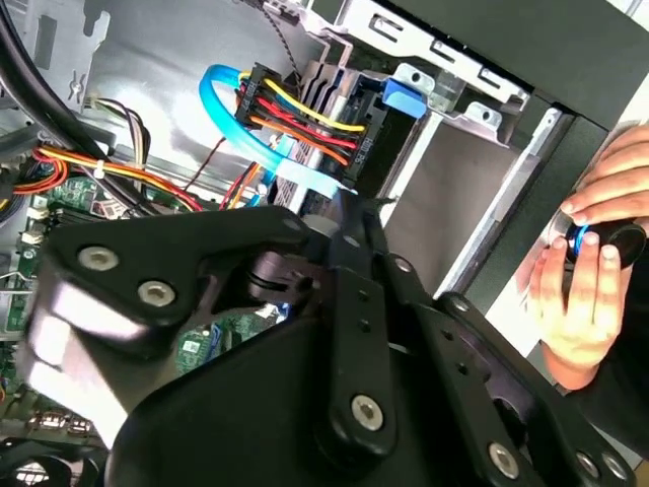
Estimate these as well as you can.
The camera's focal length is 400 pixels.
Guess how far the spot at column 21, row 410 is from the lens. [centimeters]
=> Approximately 34.6 centimeters
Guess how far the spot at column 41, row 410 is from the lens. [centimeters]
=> Approximately 35.6 centimeters
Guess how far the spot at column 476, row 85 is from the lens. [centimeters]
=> Approximately 15.1 centimeters
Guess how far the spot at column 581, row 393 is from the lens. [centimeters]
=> Approximately 61.2 centimeters
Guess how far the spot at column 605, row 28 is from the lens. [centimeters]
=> Approximately 14.5 centimeters
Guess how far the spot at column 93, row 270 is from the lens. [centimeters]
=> Approximately 6.7 centimeters
